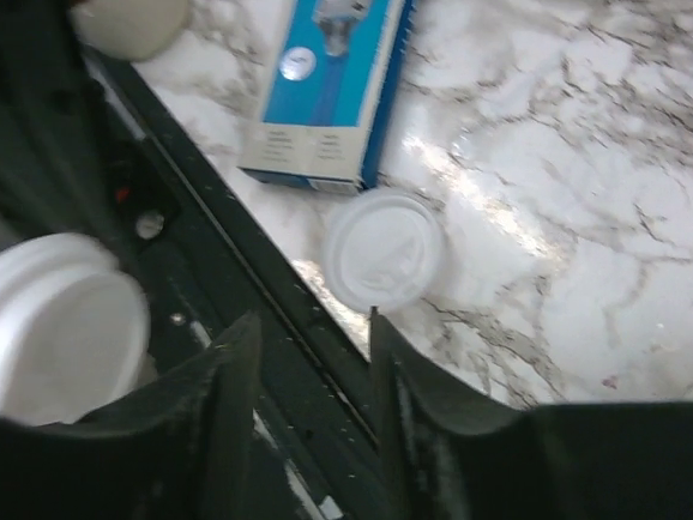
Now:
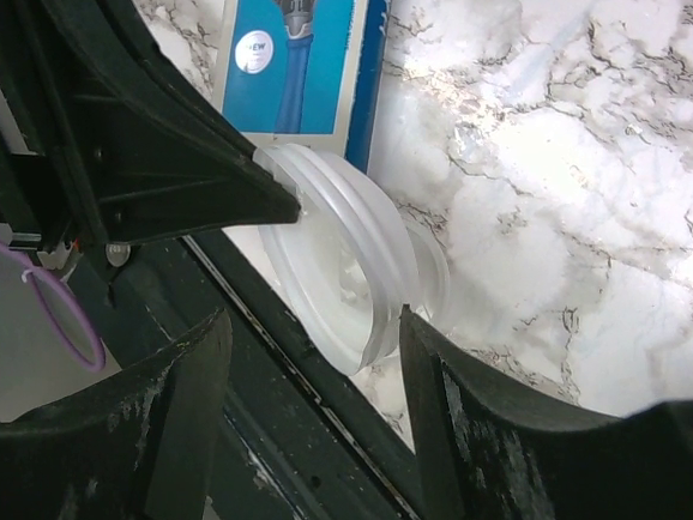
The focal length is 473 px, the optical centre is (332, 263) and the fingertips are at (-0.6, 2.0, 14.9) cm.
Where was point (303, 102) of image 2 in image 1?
[336, 104]
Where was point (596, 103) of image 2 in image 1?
[568, 117]
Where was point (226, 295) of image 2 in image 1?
[244, 269]
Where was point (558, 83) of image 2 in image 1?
[538, 101]
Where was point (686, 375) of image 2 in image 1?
[635, 329]
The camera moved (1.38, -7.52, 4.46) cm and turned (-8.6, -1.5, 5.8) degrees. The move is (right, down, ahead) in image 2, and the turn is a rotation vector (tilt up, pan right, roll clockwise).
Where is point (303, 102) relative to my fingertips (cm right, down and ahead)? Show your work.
Match in image 1: (336, 104)
Lens distortion: small
With the camera's turn undone = (336, 104) rotated by (8.6, 1.5, -5.8) degrees = (328, 20)
Disparity in y = 20 - 102 = -82 px
Pixels from centre = 20 - 263 = -243 px
Depth = (focal length · move down - pixels from centre · move ahead) / disparity = (473 · (-7.52) - (-243) · 4.46) / (-82) = (-3556.96 - (-1083.78)) / (-82) = -2473.18 / (-82) = 30.2 cm
Right of the camera = (x - centre x) · depth / focal length = (303 - 332) · 30.2 / 473 = -1.9 cm
Down from the camera = (y - centre y) · depth / focal length = (102 - 263) · 30.2 / 473 = -10.3 cm
Offset = (right, down, depth) - fingertips = (-1.9, -10.3, 30.2) - (-0.6, 2.0, 14.9) = (-1.3, -12.3, 15.3) cm
If I closed now, would that point be between the fingertips? no
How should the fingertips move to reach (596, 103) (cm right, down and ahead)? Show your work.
Match in image 1: (568, 117)
Lens distortion: small
With the camera's turn undone = (568, 117) rotated by (8.6, 1.5, -5.8) degrees = (579, 6)
Disparity in y = 6 - 103 = -97 px
Pixels from centre = 6 - 263 = -257 px
Depth = (focal length · move down - pixels from centre · move ahead) / disparity = (473 · (-7.52) - (-257) · 4.46) / (-97) = (-3556.96 - (-1146.22)) / (-97) = -2410.74 / (-97) = 24.9 cm
Right of the camera ≈ 14.1 cm
Down from the camera ≈ -8.5 cm
Offset = (right, down, depth) - fingertips = (14.1, -8.5, 24.9) - (-0.6, 2.0, 14.9) = (14.7, -10.5, 10.0) cm
If I closed now, would that point be between the fingertips? no
